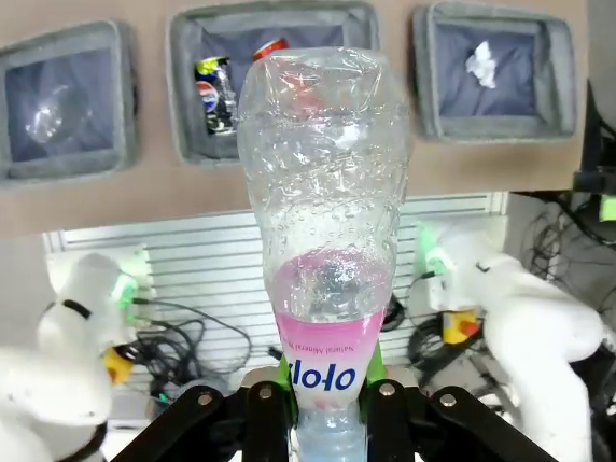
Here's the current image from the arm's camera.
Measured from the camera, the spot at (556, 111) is 0.577 meters away.
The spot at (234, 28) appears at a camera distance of 0.509 meters.
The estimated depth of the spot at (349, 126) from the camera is 0.091 meters.
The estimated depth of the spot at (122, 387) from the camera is 0.858 meters.
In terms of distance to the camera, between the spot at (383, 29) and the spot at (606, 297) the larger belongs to the spot at (606, 297).
